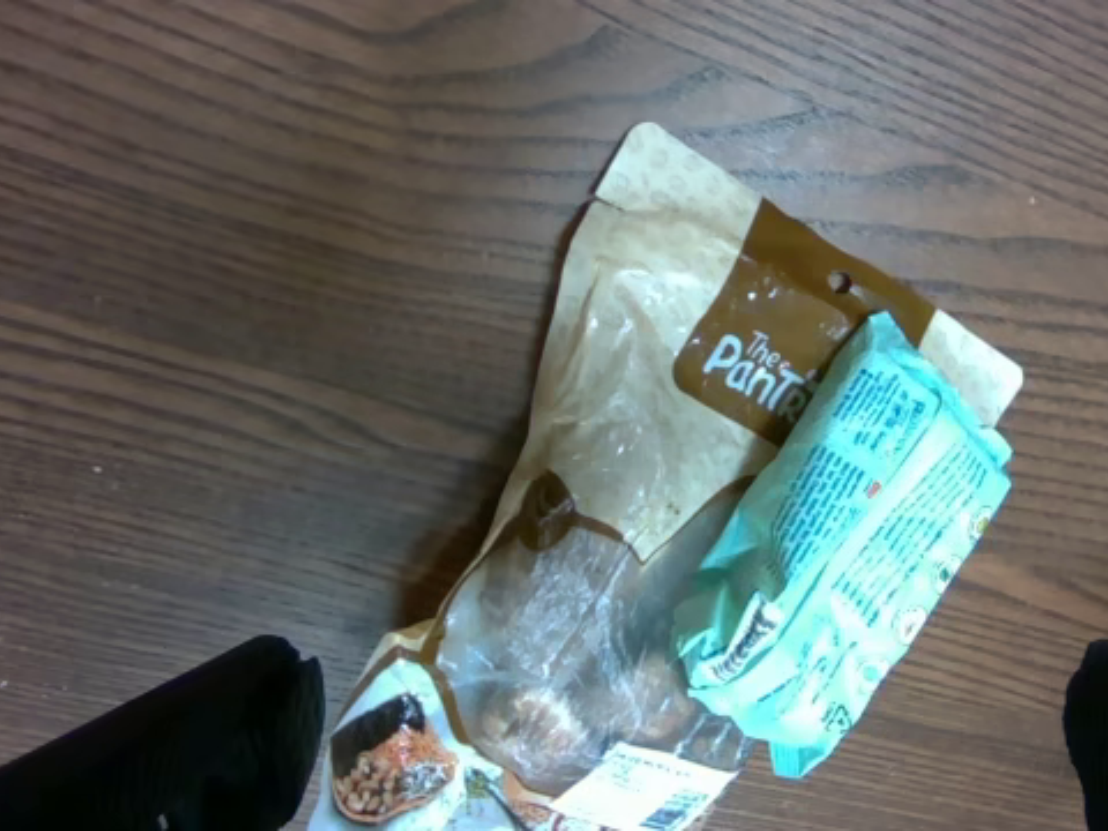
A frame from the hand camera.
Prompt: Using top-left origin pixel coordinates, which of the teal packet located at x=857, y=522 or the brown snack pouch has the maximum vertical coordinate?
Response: the teal packet

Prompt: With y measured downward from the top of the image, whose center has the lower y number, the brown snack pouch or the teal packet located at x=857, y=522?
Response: the brown snack pouch

